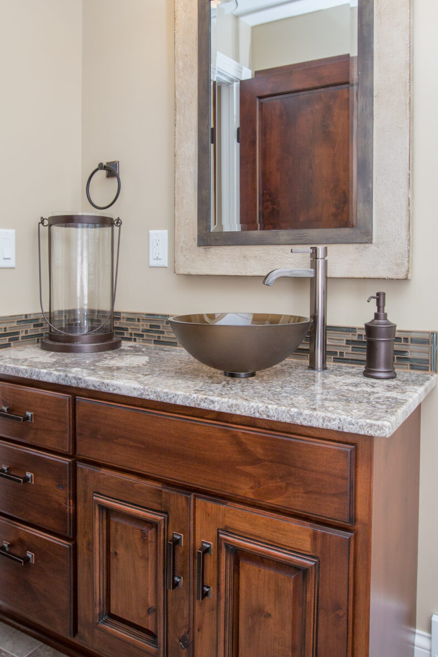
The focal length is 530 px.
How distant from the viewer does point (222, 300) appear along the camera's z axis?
5.71 ft

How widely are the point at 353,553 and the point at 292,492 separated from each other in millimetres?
149

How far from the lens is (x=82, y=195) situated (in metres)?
2.03

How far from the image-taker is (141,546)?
1335 millimetres

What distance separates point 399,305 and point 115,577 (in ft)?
3.33

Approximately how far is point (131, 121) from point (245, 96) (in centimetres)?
51

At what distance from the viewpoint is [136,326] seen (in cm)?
193

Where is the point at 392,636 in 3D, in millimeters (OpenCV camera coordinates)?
(382, 674, 1271)

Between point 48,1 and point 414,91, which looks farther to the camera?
point 48,1

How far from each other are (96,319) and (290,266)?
28.7 inches

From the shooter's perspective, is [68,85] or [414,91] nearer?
[414,91]

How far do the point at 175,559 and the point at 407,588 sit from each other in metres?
0.60

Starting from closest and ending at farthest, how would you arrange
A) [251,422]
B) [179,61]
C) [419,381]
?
[251,422], [419,381], [179,61]

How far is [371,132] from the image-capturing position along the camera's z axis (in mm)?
1416

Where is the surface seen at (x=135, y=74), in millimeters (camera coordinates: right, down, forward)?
(-306, -928, 1853)

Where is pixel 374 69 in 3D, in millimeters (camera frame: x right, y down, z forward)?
(422, -705, 1399)

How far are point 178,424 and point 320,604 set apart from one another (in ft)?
1.46

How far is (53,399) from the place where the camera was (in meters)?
1.44

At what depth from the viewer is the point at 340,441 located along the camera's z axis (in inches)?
41.0

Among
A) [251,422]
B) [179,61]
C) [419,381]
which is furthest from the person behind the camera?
[179,61]

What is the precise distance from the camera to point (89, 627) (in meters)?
1.44

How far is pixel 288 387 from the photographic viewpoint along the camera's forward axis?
1258 mm

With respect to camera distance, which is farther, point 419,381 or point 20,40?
point 20,40
